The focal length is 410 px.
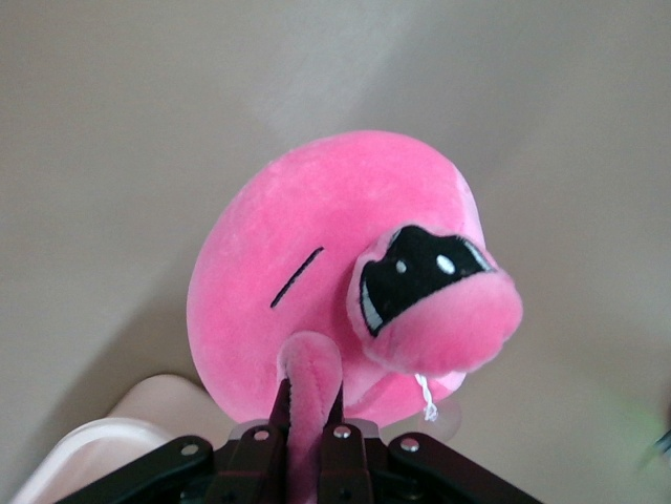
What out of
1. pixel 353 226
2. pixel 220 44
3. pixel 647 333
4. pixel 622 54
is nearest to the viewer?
pixel 353 226

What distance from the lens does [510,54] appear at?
0.436 meters

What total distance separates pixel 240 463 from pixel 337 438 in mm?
28

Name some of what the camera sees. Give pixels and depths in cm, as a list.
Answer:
- toy (315, 282): 17.3 cm

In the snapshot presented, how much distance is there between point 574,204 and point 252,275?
0.442 meters

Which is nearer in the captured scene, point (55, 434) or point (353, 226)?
point (353, 226)

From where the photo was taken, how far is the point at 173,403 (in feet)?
1.358

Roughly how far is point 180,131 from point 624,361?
0.624 meters

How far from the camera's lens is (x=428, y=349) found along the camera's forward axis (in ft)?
0.436

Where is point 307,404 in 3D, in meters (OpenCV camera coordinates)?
(-0.010, 0.050, 0.133)

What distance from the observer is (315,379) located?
144mm

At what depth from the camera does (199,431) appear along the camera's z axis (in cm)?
40.0

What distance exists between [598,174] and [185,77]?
0.478 m

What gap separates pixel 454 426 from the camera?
0.538m

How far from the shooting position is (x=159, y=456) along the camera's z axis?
107 millimetres

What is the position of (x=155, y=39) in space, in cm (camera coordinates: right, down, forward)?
(-18.5, -21.7, 40.8)

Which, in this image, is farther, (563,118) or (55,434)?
(55,434)

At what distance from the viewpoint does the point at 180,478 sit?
0.101 meters
